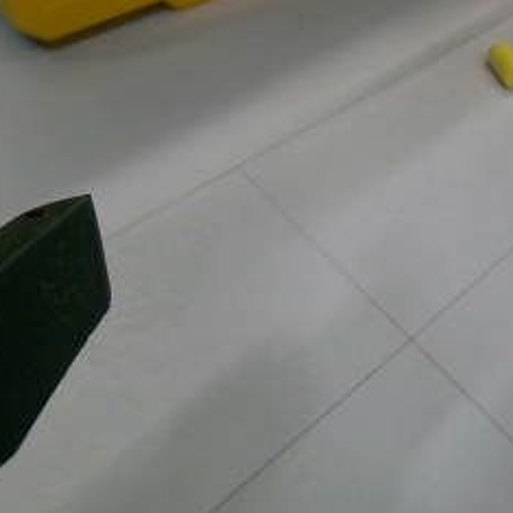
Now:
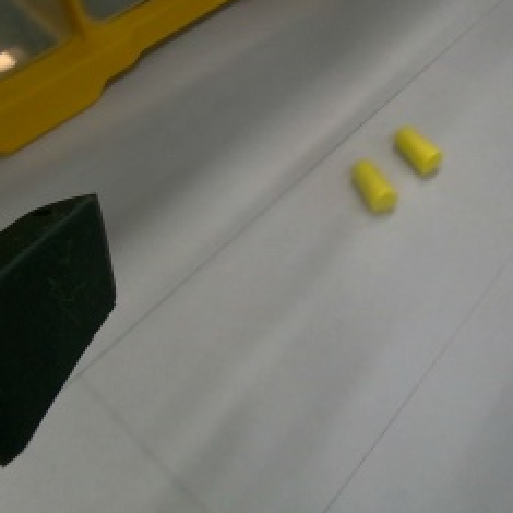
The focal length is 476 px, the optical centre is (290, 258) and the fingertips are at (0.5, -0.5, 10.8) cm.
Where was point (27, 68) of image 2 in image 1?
out of view
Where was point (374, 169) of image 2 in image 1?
[511, 49]
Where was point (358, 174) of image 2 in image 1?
[493, 55]
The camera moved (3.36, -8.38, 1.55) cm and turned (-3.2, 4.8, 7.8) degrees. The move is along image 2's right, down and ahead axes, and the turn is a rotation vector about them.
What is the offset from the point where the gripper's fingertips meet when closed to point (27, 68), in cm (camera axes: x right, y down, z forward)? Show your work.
Match in image 1: out of view, so can't triangulate
Estimated depth ≈ 20.7 cm
Right of the camera ≈ -11.6 cm
Down from the camera ≈ -8.3 cm
Offset = (right, down, depth) - fingertips = (-11.6, -8.3, 20.7) - (0.5, -0.5, 10.8) = (-12.1, -7.8, 9.9) cm
Between the fingers? no
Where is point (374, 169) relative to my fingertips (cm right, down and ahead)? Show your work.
Match in image 1: (511, 49)
Lens distortion: small
Corrected for the turn = (511, 49) rotated by (3.2, -4.8, -7.8) degrees = (438, -2)
Parallax in y = -2 - 169 = -171 px
Pixels from centre = -2 - 258 = -260 px
Depth = (focal length × move down - pixels from centre × move ahead) / parallax = (476 × (-8.38) - (-260) × 1.55) / (-171) = (-3988.88 - (-403)) / (-171) = -3585.88 / (-171) = 21.0 cm
Right of the camera = (x - centre x) × depth / focal length = (374 - 290) × 21.0 / 476 = 3.7 cm
Down from the camera = (y - centre y) × depth / focal length = (169 - 258) × 21.0 / 476 = -3.9 cm
Offset = (right, down, depth) - fingertips = (3.7, -3.9, 21.0) - (0.5, -0.5, 10.8) = (3.2, -3.4, 10.2) cm
Between the fingers? no
